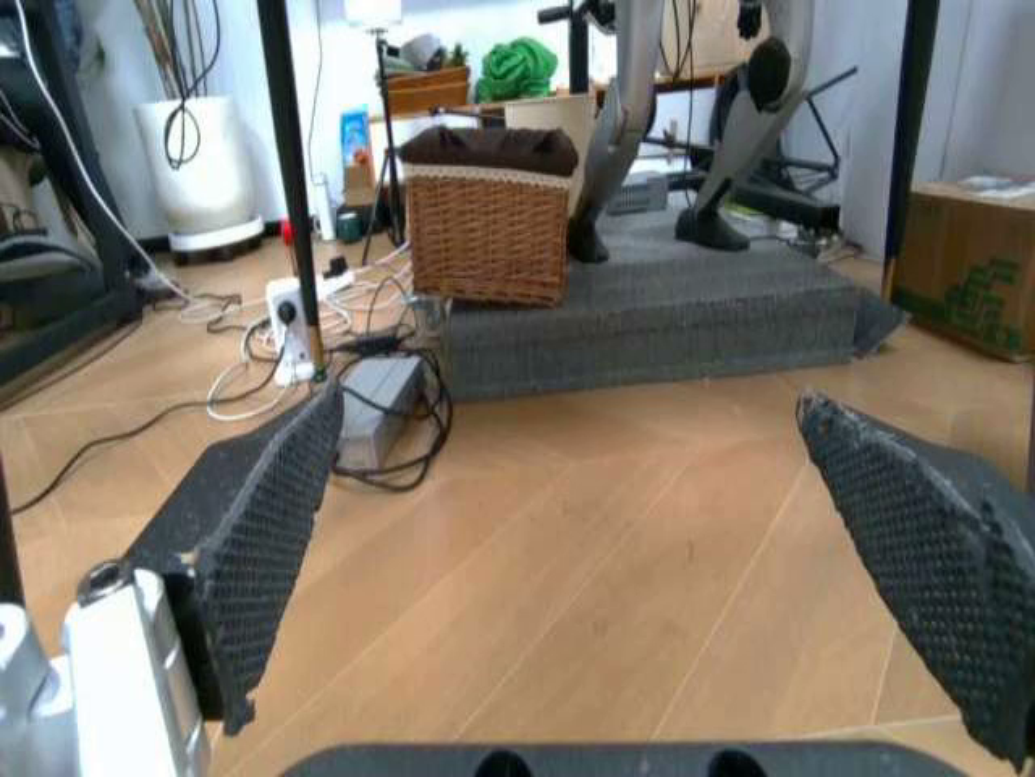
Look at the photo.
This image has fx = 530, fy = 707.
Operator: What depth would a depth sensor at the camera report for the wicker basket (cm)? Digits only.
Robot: 96.8
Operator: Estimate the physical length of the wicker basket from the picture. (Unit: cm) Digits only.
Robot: 28.9
